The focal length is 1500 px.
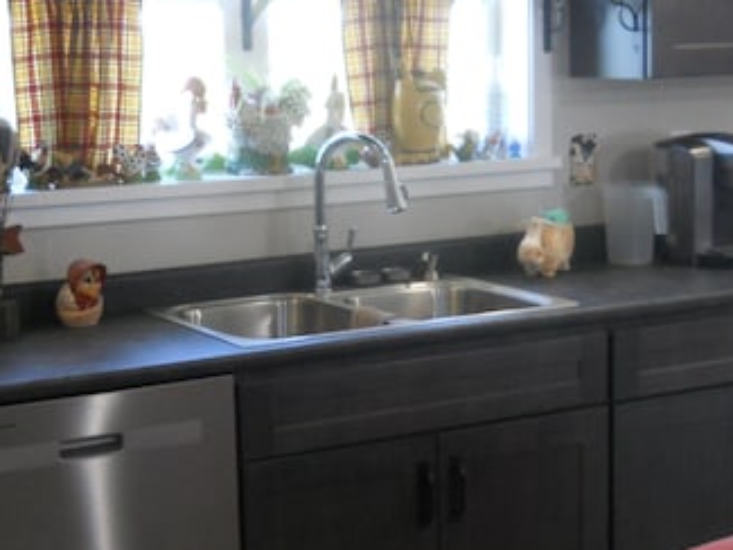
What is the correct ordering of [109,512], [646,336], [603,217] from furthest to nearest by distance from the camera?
1. [603,217]
2. [646,336]
3. [109,512]

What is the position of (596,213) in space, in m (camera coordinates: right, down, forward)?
(0.61, -0.17, 4.02)

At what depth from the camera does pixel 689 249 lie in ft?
12.4

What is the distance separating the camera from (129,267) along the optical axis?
11.0ft

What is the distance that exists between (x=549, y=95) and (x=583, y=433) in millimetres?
1025

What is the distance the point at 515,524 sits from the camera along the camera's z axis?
126 inches

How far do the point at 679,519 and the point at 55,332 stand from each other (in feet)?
4.79

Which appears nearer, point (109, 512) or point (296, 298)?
point (109, 512)

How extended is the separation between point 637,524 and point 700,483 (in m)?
0.19

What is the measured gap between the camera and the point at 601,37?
151 inches

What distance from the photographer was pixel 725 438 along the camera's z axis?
137 inches

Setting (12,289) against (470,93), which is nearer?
(12,289)

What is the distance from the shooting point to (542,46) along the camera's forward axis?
12.7 feet

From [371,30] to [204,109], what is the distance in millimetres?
486

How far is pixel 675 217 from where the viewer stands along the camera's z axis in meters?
3.83

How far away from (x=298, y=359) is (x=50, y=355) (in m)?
0.48

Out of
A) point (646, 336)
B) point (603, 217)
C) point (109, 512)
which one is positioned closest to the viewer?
point (109, 512)

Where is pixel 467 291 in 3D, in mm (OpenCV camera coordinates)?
(241, 40, 3584)

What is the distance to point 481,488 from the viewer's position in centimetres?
316

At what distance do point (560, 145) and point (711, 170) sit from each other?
391 mm

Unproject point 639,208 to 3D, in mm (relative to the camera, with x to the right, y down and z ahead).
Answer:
(694, -170, 3852)

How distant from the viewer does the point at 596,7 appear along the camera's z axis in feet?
12.6
